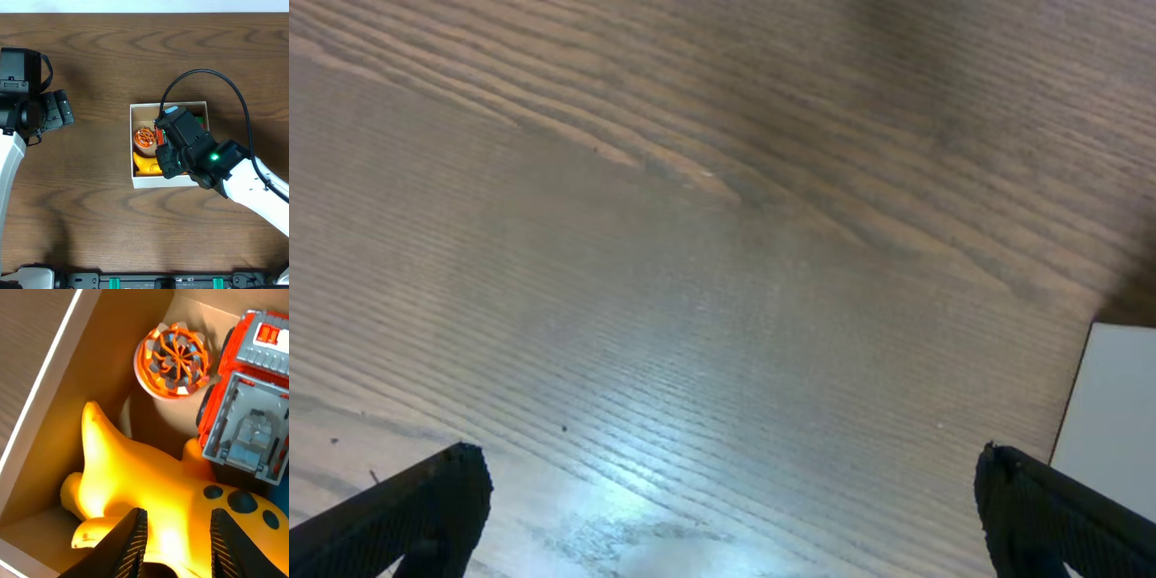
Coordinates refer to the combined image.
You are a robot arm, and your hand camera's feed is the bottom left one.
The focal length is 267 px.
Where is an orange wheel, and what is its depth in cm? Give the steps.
Location: (173, 361)
Endpoints: (133, 363), (209, 358)
Apparent span = √((209 - 133)² + (363 - 358)²) = 76 px
Real span ≈ 5.1 cm
Depth = focal length × real span / apparent span = 267 × 5.1 / 76 = 17.9 cm
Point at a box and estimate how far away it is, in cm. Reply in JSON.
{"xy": [52, 433], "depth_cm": 13.7}
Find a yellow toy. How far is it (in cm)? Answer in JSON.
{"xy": [155, 482], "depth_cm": 13.9}
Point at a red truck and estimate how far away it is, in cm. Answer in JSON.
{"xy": [262, 408], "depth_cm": 13.1}
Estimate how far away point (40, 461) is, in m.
0.14
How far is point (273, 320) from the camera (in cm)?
13.4
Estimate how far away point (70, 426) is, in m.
0.15
